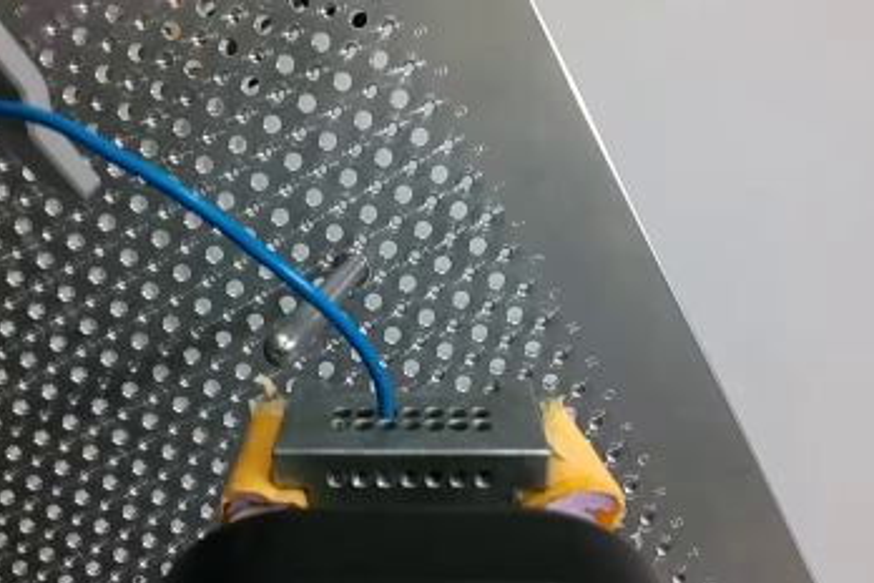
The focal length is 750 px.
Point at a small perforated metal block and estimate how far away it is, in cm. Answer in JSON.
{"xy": [458, 451], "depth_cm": 10.8}
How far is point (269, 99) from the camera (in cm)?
36.6
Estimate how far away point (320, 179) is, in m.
0.372
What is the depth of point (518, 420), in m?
0.114
